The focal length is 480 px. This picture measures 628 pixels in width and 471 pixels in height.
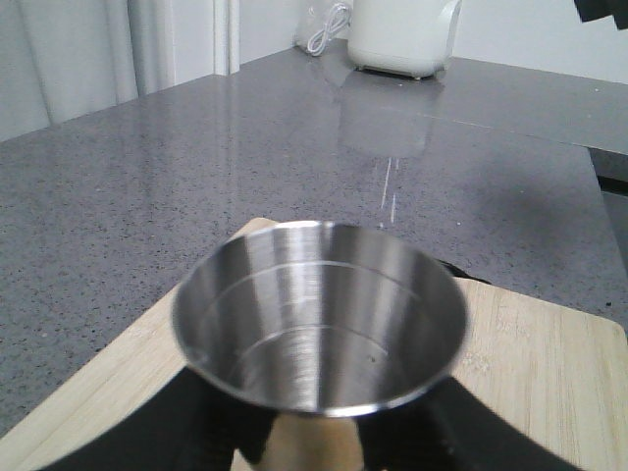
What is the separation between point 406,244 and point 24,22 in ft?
1.918

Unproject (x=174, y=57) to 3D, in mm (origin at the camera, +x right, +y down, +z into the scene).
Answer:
(-225, -254, 781)

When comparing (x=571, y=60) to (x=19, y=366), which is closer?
(x=19, y=366)

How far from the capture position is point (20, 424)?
220 millimetres

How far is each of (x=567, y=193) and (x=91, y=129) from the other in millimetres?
568

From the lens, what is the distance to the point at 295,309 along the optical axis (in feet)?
0.413

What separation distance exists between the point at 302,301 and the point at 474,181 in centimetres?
48.6

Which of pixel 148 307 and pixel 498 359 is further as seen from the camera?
pixel 148 307

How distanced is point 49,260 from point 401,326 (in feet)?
1.060

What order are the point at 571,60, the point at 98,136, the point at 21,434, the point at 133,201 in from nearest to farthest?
1. the point at 21,434
2. the point at 133,201
3. the point at 98,136
4. the point at 571,60

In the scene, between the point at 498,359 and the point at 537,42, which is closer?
the point at 498,359

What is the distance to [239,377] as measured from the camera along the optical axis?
0.116 meters

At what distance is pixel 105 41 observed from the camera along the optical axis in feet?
2.086

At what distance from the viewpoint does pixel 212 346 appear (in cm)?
10.4

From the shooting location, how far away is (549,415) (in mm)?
254

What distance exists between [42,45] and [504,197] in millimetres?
559

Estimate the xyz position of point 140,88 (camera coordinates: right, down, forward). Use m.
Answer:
(-0.264, -0.193, 0.741)

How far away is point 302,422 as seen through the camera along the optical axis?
0.228ft

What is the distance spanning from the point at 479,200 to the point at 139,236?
34.4 centimetres

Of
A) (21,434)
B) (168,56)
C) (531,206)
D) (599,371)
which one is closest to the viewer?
(21,434)

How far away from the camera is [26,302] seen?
0.316 meters

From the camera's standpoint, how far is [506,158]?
645 millimetres

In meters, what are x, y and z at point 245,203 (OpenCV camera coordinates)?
(-0.066, -0.012, 0.464)
